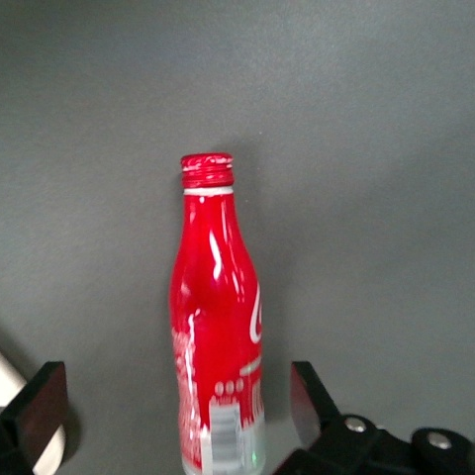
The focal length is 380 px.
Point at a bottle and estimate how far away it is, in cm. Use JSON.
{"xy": [215, 287], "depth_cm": 19.3}
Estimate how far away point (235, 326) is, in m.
0.194
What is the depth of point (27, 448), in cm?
10.9
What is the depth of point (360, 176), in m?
0.229
